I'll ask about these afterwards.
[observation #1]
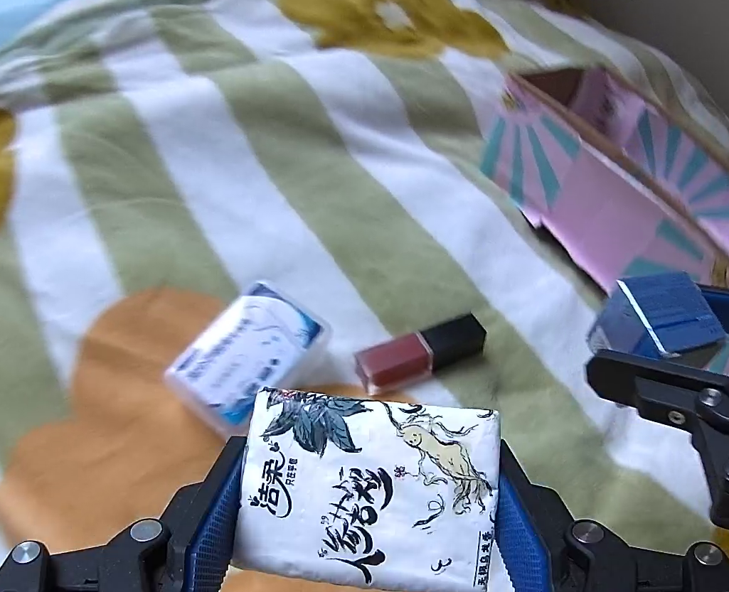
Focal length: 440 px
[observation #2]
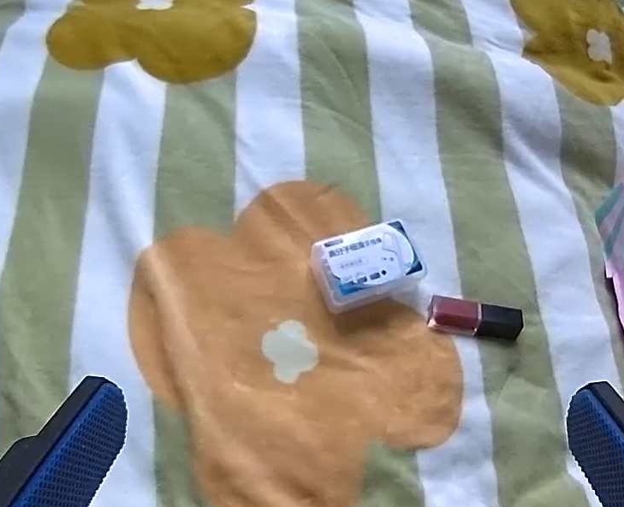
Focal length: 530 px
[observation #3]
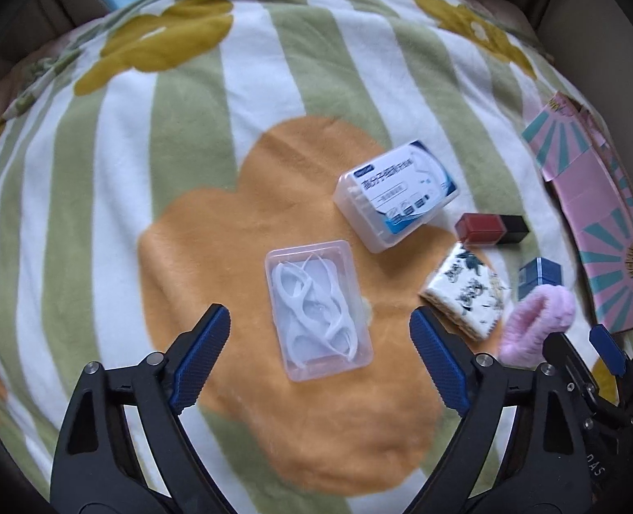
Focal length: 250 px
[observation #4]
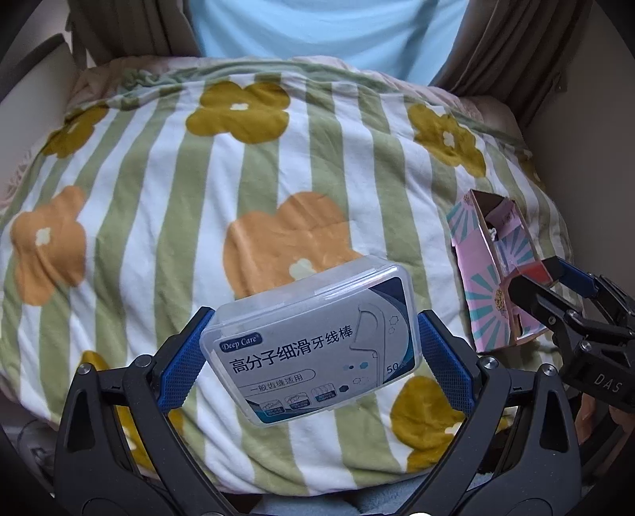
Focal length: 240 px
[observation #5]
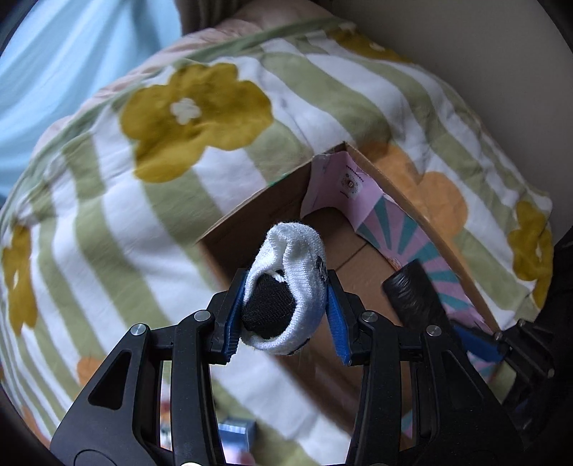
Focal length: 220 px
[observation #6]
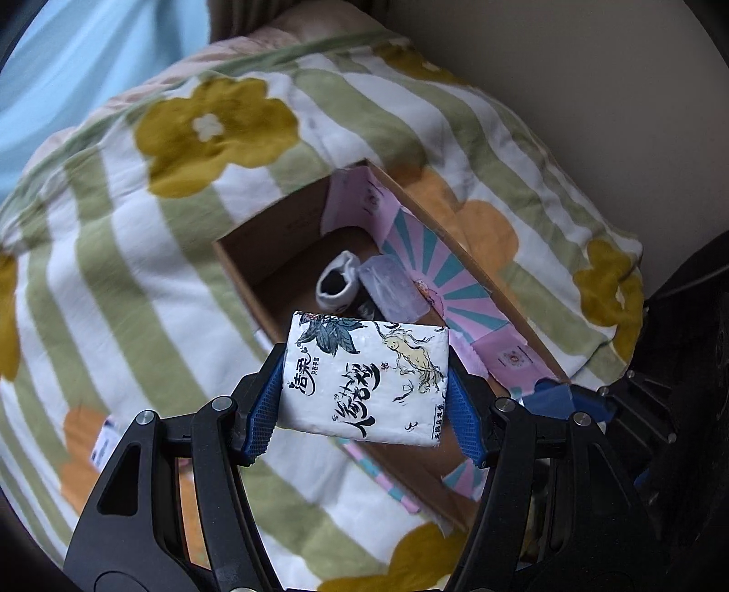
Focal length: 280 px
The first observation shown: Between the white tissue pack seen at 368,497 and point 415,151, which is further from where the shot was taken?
point 415,151
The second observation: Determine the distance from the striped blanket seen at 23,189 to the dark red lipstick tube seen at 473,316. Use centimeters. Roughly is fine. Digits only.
42
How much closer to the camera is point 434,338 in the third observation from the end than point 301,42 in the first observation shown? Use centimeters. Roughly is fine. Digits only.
34
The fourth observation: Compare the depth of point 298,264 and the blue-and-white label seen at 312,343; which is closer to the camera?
blue-and-white label seen at 312,343
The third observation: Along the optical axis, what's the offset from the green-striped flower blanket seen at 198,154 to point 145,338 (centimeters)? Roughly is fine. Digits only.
-4
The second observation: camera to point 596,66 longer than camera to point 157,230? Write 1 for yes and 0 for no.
1
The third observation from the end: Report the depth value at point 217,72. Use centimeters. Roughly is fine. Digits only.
56
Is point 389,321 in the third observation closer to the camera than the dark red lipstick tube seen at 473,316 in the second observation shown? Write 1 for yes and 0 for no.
1
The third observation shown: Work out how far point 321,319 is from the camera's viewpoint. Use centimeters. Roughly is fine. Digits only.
16
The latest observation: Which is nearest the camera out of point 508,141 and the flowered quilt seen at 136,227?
flowered quilt seen at 136,227
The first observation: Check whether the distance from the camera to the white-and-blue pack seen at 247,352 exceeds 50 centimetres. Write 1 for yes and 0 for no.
0
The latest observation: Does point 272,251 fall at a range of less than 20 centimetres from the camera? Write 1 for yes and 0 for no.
0
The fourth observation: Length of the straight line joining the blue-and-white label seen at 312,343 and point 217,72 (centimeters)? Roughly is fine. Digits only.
79
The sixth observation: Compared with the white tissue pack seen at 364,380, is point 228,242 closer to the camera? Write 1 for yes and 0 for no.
0
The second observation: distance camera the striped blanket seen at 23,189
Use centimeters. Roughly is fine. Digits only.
44
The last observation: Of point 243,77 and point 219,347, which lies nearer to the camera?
point 219,347
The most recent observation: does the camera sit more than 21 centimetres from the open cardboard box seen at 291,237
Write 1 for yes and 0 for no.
1
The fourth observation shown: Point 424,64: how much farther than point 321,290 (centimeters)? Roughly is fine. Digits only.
75
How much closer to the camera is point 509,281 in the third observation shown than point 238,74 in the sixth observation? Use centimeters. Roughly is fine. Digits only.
20
